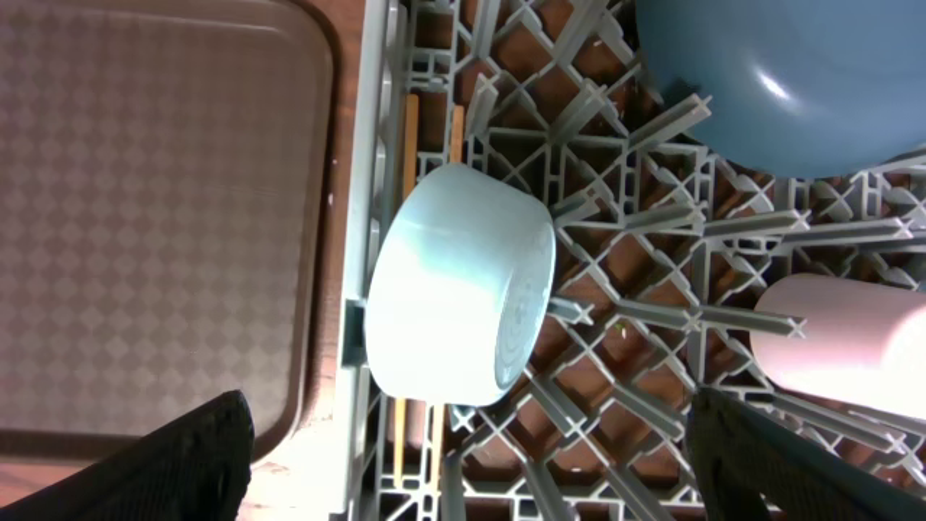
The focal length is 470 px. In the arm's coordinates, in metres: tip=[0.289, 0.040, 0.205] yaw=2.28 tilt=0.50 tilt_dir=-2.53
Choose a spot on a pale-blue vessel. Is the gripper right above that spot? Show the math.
Pale-blue vessel: at (460, 282)
Spot straight below the gripper: (446, 361)
Gap right in the picture ~ 0.004 m
Gap up in the picture ~ 0.031 m
Picture right, in the arm's axes = (cos(yaw), sin(yaw)) = (cos(2.28), sin(2.28)) = (-0.651, 0.759)
Picture up, in the arm's axes = (-sin(yaw), cos(yaw)) = (-0.759, -0.651)
Move = gap right * picture right + gap up * picture up = 0.004 * (-0.651, 0.759) + 0.031 * (-0.759, -0.651) = (-0.026, -0.017) m
New position = tip + move = (0.289, 0.040) + (-0.026, -0.017) = (0.263, 0.023) m
Length of the move = sqrt((-0.026)**2 + (-0.017)**2) = 0.031 m
Lined up (within 0.02 m)? 0.031 >= 0.02, so no
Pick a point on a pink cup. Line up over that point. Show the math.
Pink cup: at (847, 340)
Spot straight below the gripper: (446, 361)
Gap right in the picture ~ 0.199 m
Gap up in the picture ~ 0.003 m
Picture right, in the arm's axes = (cos(yaw), sin(yaw)) = (cos(2.28), sin(2.28)) = (-0.651, 0.759)
Picture up, in the arm's axes = (-sin(yaw), cos(yaw)) = (-0.759, -0.651)
Move = gap right * picture right + gap up * picture up = 0.199 * (-0.651, 0.759) + 0.003 * (-0.759, -0.651) = (-0.132, 0.149) m
New position = tip + move = (0.289, 0.040) + (-0.132, 0.149) = (0.157, 0.189) m
Length of the move = sqrt((-0.132)**2 + 0.149**2) = 0.199 m
Already lined up (within 0.02 m)? 0.199 >= 0.02, so no
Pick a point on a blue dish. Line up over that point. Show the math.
Blue dish: at (782, 73)
Spot straight below the gripper: (446, 361)
Gap right in the picture ~ 0.159 m
Gap up in the picture ~ 0.132 m
Picture right, in the arm's axes = (cos(yaw), sin(yaw)) = (cos(2.28), sin(2.28)) = (-0.651, 0.759)
Picture up, in the arm's axes = (-sin(yaw), cos(yaw)) = (-0.759, -0.651)
Move = gap right * picture right + gap up * picture up = 0.159 * (-0.651, 0.759) + 0.132 * (-0.759, -0.651) = (-0.204, 0.035) m
New position = tip + move = (0.289, 0.040) + (-0.204, 0.035) = (0.085, 0.075) m
Length of the move = sqrt((-0.204)**2 + 0.035**2) = 0.207 m
Already lined up (within 0.02 m)? 0.207 >= 0.02, so no
